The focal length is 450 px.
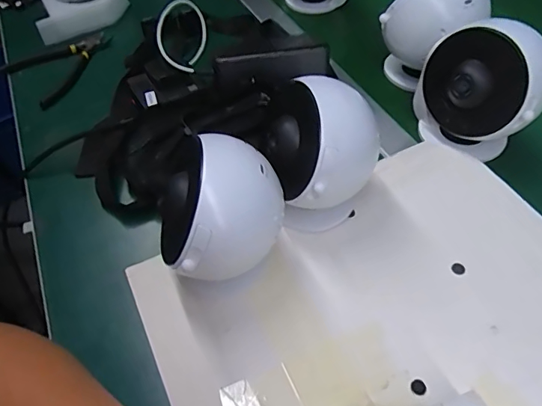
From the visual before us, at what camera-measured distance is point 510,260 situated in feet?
1.277

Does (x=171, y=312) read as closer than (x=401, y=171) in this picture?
Yes

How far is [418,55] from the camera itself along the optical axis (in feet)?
1.671

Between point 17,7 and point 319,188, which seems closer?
point 319,188

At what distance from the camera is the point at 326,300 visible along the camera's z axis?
368 millimetres

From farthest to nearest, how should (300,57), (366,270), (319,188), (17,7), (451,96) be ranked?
1. (17,7)
2. (300,57)
3. (451,96)
4. (366,270)
5. (319,188)

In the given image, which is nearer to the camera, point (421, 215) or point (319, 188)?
point (319, 188)

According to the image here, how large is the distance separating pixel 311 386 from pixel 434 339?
101mm

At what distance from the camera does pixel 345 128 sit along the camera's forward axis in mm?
345

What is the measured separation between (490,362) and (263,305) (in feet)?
0.556

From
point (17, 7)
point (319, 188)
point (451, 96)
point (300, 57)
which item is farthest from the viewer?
point (17, 7)

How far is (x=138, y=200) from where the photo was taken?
0.440 metres

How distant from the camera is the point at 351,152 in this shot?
0.352m

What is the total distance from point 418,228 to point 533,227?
9.5 cm

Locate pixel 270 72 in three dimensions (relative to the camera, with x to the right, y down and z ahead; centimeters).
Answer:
(-0.1, -14.2, 48.9)

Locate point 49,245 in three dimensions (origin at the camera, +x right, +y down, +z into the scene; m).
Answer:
(-0.219, 0.042, 0.438)

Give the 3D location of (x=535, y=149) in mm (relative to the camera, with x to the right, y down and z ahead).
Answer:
(590, -119, 1049)

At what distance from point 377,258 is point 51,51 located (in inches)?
20.48

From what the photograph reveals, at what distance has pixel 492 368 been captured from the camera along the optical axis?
338 millimetres

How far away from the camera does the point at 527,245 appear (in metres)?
0.396

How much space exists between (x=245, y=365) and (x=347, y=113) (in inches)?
8.07

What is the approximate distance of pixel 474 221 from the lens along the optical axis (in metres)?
0.412
